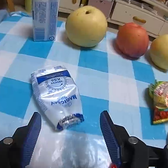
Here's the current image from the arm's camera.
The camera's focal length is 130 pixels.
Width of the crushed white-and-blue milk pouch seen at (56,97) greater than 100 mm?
no

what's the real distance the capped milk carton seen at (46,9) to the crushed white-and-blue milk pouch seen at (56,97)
150 mm

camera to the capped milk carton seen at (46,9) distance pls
205 mm

